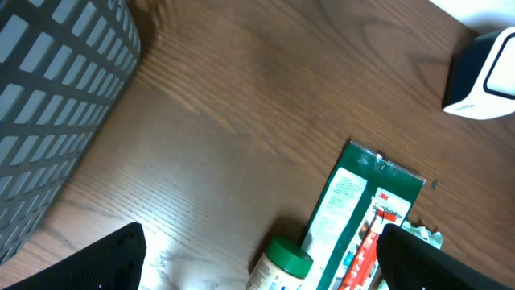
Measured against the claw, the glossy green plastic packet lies right.
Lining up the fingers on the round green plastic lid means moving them 0.035 m to the right and 0.206 m down.
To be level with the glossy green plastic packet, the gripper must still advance 0.267 m.
